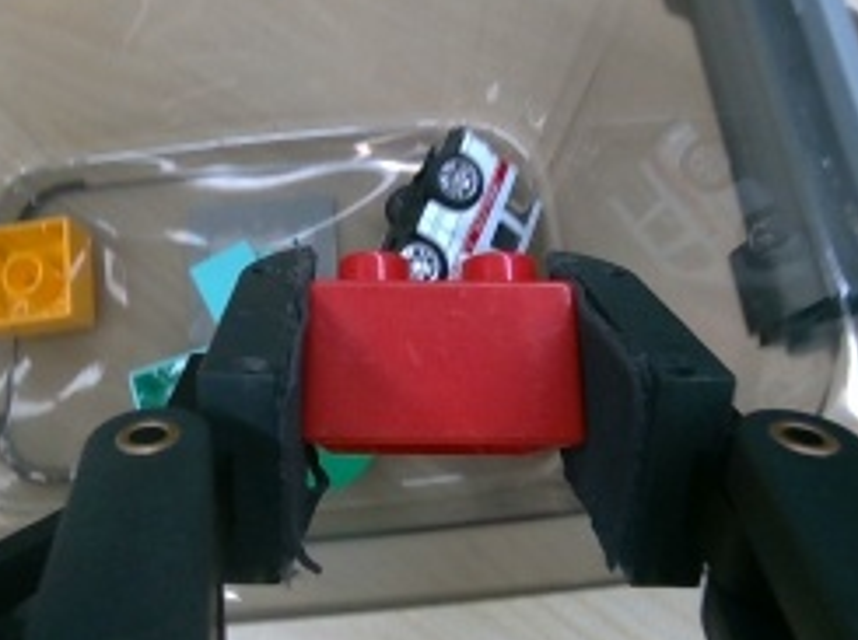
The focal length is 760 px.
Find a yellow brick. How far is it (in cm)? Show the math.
Location: (36, 271)
Opposite edges: (33, 222), (33, 333)
Size in the image = 333 - 222 = 111 px
True size ~ 3.5 cm
Depth = focal length * true size / size in the image = 760 * 3.5 / 111 = 24.0 cm
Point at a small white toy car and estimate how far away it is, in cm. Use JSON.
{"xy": [467, 204], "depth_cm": 21.4}
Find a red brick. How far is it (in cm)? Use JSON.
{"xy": [439, 365], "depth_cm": 8.7}
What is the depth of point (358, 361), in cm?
8.8
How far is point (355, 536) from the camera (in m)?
0.23
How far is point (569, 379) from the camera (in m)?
0.09
